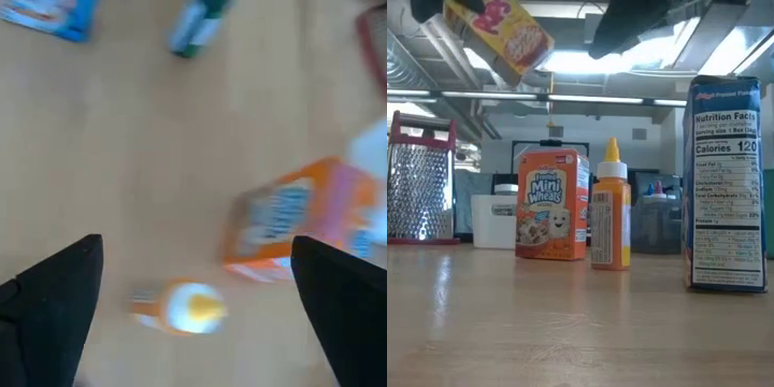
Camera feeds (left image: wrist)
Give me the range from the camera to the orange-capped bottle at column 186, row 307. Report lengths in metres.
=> Maybe 0.192m.
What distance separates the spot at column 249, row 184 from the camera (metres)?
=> 0.348m from the camera.
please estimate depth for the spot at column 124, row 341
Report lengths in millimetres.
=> The depth is 266mm.
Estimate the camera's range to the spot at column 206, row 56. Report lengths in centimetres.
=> 36.8cm or so.
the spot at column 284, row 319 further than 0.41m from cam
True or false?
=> False
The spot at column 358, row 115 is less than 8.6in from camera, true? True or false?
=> False
